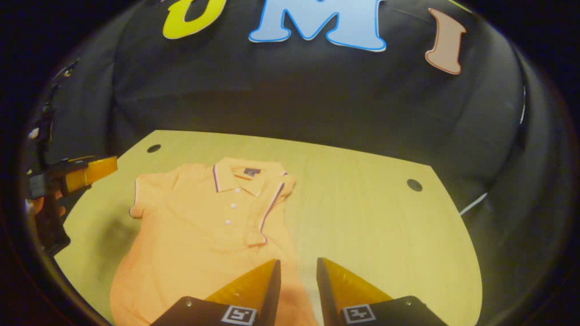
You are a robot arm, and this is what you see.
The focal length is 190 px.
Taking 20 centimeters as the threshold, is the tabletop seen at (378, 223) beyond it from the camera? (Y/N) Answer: Y
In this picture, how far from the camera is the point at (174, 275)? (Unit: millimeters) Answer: The point at (174, 275) sits about 196 millimeters away.
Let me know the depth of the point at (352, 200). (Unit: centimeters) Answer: Estimated at 39 centimeters.
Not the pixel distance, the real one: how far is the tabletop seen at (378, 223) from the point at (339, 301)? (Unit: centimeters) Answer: Estimated: 31 centimeters.
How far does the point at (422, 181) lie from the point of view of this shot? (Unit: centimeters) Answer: 47 centimeters.
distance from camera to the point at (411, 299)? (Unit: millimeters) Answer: Somewhere near 51 millimeters.
